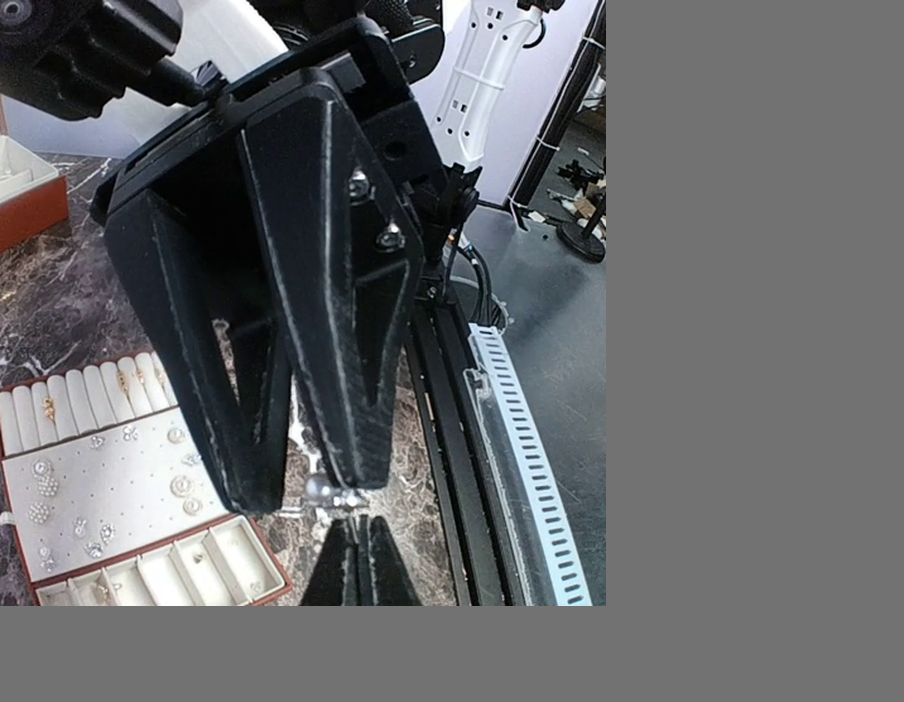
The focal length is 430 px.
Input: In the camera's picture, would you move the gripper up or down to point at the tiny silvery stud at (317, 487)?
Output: It has to go up to point at the tiny silvery stud at (317, 487).
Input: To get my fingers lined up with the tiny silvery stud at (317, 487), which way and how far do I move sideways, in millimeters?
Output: My estimate is 9 mm left.
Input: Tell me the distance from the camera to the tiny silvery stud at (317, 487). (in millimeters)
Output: Maybe 78 mm.
